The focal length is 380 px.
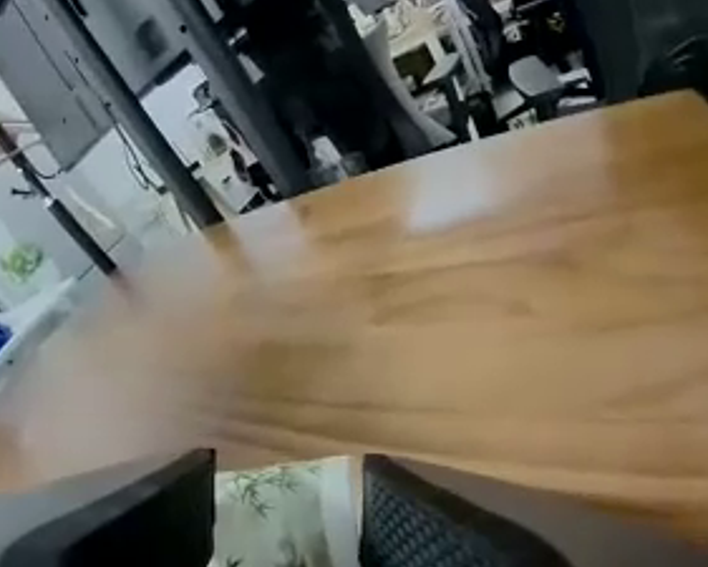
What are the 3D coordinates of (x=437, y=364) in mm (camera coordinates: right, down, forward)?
(39, 38, 176)

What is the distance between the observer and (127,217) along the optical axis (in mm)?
1768

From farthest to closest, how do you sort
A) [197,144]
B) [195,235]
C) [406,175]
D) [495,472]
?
[197,144] → [195,235] → [406,175] → [495,472]

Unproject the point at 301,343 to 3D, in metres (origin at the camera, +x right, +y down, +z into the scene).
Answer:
(-0.033, 0.038, 0.236)

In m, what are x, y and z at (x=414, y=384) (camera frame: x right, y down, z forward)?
(0.029, 0.047, 0.174)

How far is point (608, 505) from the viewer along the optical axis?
0.10 metres

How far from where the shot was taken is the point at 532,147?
0.29 metres

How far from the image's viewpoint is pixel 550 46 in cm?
152.0

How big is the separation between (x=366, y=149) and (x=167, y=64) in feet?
1.90

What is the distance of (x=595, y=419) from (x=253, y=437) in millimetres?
159

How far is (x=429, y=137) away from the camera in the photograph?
3.155 feet

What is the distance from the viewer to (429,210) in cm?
28.8

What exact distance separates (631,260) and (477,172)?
6.22 inches

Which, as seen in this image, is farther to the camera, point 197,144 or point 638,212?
point 197,144

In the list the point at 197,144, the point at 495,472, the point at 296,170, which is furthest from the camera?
the point at 197,144

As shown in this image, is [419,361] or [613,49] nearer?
[419,361]

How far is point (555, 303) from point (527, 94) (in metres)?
0.64

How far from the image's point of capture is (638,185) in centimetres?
19.8

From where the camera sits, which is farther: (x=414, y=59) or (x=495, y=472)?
(x=414, y=59)

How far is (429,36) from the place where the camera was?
1.62 metres

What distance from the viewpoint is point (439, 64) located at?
101.5 centimetres

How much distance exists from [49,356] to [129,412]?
405 mm

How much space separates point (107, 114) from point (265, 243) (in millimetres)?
512
